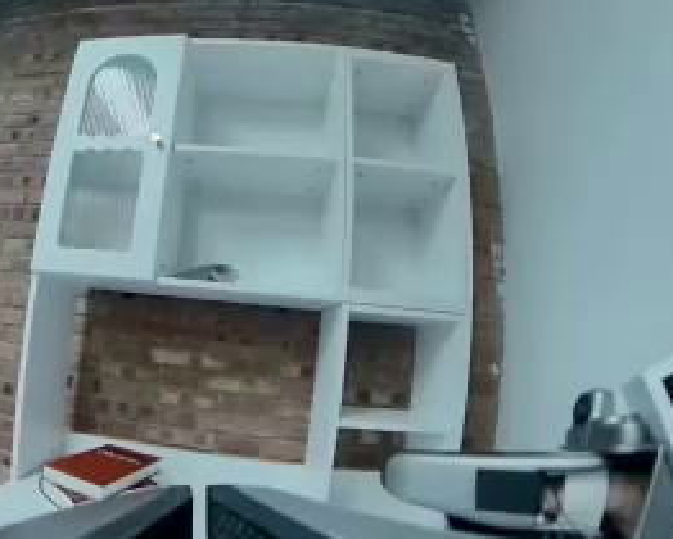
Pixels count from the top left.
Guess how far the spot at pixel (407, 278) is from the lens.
approx. 109.8 cm
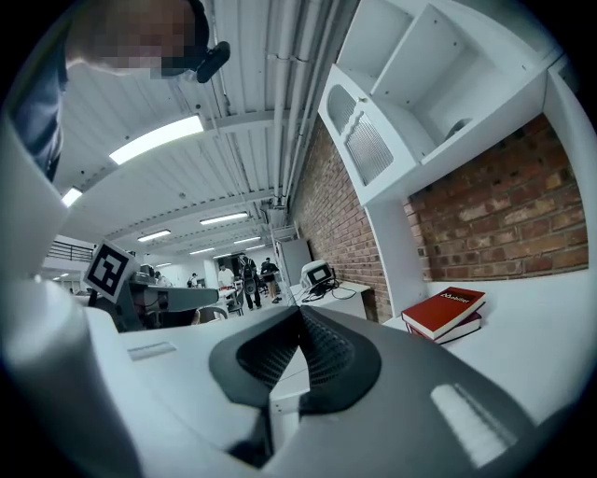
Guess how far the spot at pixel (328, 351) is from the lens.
approx. 6.9 cm
